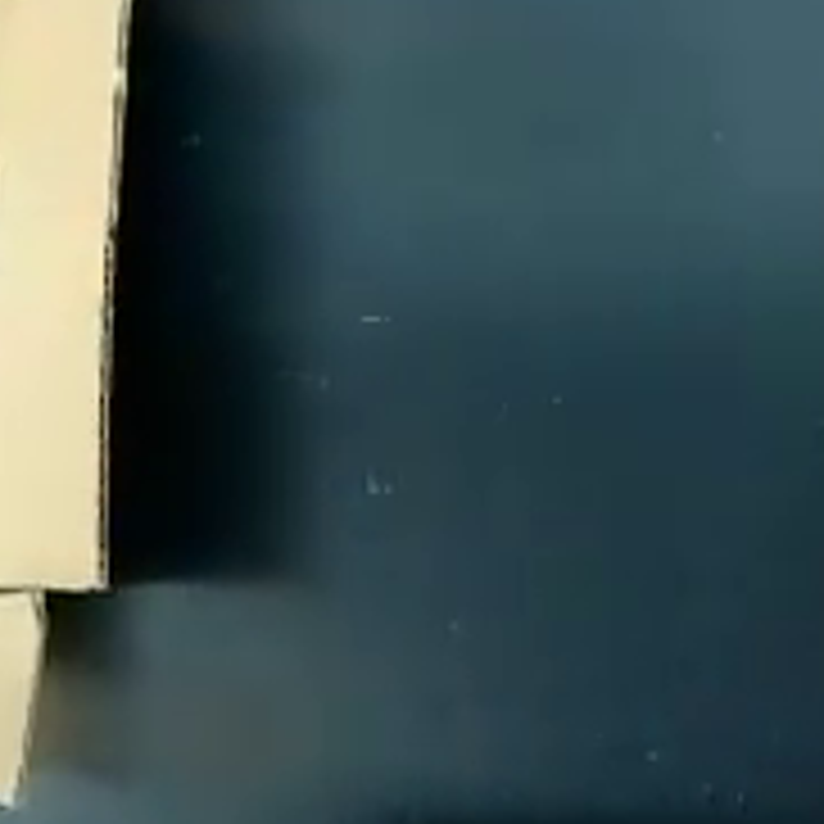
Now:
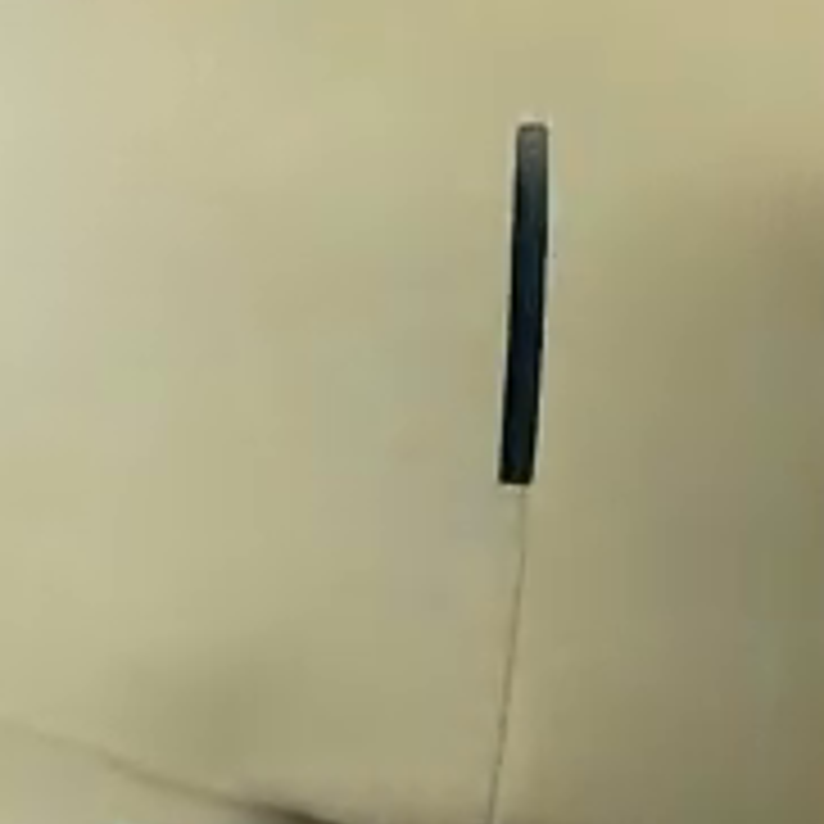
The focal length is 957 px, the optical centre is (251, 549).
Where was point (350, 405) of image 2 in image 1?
out of view
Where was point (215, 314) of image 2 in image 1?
out of view
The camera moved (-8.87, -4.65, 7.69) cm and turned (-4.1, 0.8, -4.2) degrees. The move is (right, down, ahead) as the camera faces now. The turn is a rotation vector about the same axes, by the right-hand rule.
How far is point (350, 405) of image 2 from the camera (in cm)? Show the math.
Match in image 1: out of view, so can't triangulate
Depth by eye ≈ 12.0 cm
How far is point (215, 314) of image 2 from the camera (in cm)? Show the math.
Match in image 1: out of view, so can't triangulate
Depth by eye ≈ 13.2 cm
